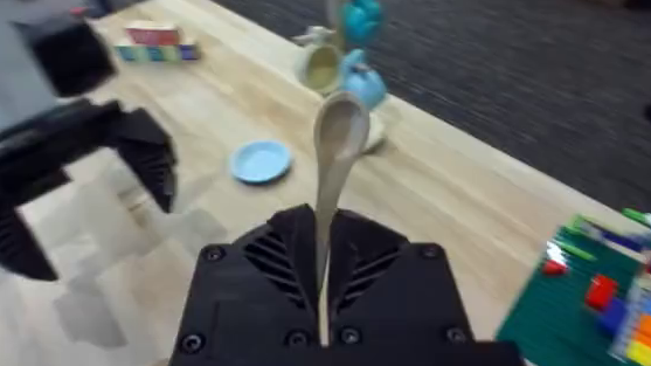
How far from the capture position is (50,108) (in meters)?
0.37

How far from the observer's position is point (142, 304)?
43.8 cm

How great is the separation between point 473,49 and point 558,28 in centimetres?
54.6

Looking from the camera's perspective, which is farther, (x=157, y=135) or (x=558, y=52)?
(x=558, y=52)

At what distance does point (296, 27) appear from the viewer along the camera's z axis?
2.71 m

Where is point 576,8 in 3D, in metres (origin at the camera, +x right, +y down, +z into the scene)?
(1.527, -1.061, 2.621)

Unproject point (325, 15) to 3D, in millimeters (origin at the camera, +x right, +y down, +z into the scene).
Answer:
(-1, -1090, 2784)

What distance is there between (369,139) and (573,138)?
159.9cm

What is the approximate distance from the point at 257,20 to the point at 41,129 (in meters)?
2.66

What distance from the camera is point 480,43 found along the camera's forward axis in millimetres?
2420

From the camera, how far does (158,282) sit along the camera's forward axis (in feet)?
1.49

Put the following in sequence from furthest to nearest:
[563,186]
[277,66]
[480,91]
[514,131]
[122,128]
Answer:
[480,91] → [514,131] → [277,66] → [563,186] → [122,128]

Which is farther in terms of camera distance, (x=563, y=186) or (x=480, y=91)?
(x=480, y=91)

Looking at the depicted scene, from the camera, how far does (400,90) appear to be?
2152 millimetres

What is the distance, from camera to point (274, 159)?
57.1cm

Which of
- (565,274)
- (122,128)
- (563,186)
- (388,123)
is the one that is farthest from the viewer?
(388,123)

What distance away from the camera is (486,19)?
8.580ft

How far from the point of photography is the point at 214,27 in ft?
2.85

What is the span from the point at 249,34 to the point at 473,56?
1.81 m

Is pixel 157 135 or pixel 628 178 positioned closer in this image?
pixel 157 135

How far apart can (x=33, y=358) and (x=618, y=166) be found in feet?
6.39

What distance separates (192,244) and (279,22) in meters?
2.53

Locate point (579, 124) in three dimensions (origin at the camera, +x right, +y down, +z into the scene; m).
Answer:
(1.108, -0.256, 1.886)
